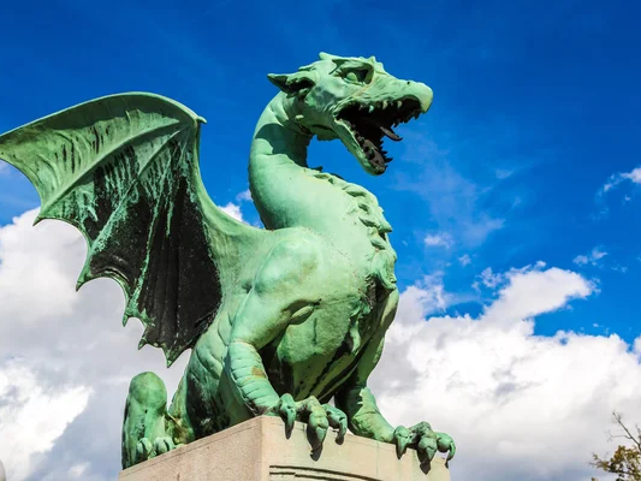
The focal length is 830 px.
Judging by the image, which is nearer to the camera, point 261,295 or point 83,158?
point 261,295

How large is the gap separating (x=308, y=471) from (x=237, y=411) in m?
0.72

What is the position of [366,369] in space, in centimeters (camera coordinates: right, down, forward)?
(31, 88, 566)

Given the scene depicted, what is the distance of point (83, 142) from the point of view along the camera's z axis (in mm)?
6638

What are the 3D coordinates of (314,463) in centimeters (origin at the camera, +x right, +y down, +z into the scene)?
(-3, 121, 453)

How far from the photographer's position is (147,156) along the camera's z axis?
6452 mm

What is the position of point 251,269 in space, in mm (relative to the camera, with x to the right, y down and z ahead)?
(-455, 196, 5522)

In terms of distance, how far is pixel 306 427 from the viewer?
4574 millimetres

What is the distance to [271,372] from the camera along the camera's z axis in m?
5.24

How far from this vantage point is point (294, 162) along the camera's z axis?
19.7 feet

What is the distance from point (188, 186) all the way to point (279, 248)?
1.25 metres

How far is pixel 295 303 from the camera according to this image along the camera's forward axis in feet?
16.8

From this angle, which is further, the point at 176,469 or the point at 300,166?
the point at 300,166

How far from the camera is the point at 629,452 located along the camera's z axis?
1924 cm

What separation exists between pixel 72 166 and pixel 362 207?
8.25ft

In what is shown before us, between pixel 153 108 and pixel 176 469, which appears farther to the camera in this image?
pixel 153 108

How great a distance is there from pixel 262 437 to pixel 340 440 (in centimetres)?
51

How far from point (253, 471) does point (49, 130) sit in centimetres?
350

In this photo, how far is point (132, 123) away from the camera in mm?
6510

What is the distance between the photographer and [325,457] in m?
4.59

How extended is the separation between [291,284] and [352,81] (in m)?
1.62
